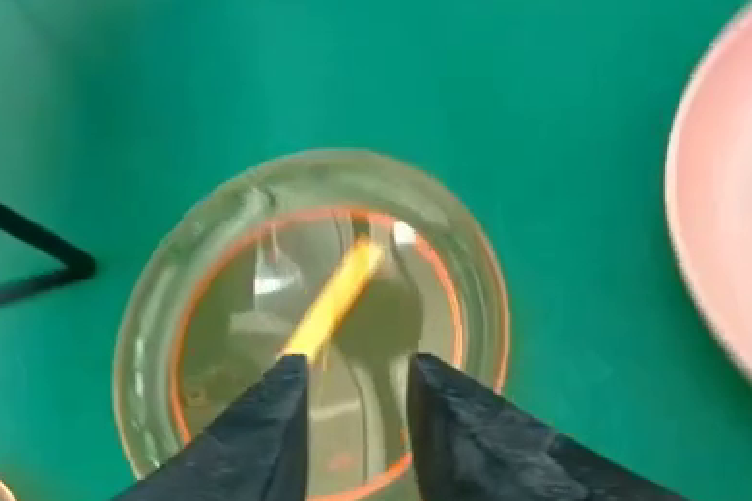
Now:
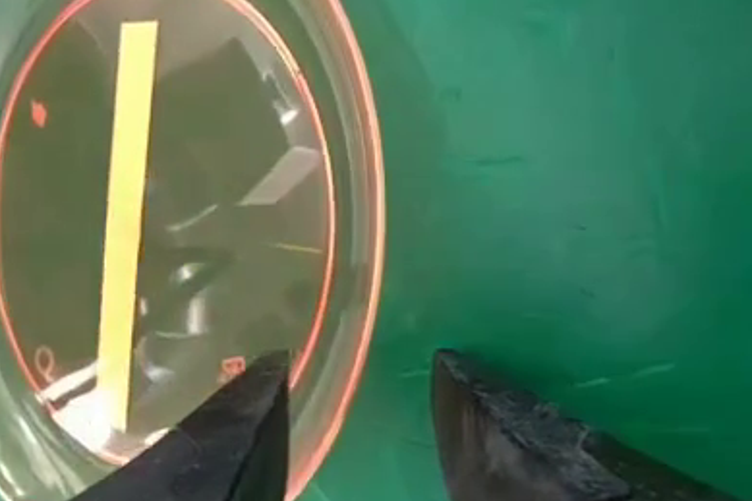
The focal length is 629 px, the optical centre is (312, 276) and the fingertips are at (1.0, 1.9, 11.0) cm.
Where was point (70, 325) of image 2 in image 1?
[228, 382]
